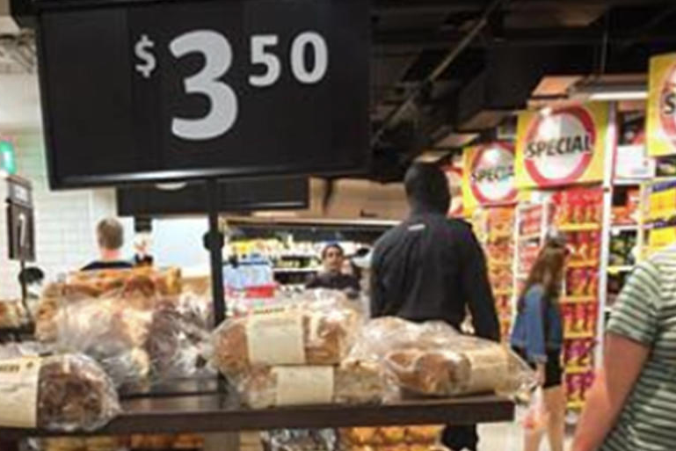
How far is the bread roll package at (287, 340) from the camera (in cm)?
114.5
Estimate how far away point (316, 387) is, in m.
1.13
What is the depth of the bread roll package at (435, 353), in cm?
119.0
